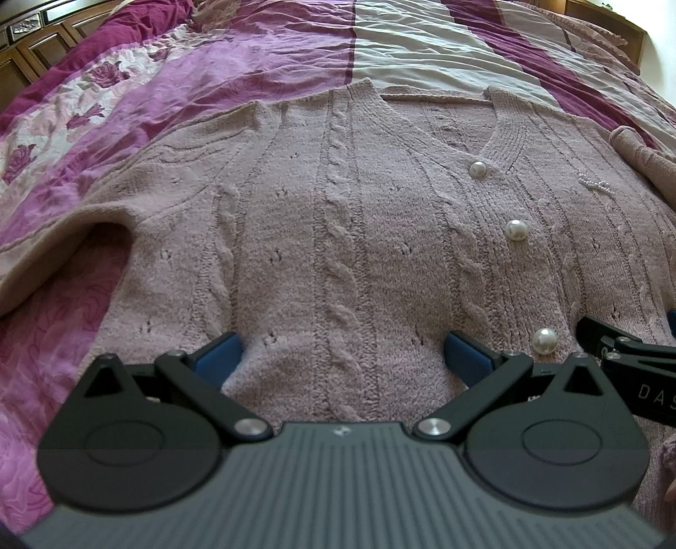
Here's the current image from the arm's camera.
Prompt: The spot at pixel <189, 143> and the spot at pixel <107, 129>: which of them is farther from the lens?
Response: spot at pixel <107, 129>

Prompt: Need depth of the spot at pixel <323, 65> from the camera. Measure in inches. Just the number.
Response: 16.1

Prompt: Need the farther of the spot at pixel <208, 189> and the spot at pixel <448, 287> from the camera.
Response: spot at pixel <208, 189>

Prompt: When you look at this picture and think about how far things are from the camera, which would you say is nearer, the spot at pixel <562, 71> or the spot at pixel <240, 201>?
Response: spot at pixel <240, 201>

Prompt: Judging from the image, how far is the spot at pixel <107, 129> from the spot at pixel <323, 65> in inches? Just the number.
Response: 13.5

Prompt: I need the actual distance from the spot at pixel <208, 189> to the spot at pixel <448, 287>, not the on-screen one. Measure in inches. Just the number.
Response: 6.9

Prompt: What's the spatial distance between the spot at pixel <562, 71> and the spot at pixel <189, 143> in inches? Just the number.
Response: 27.0

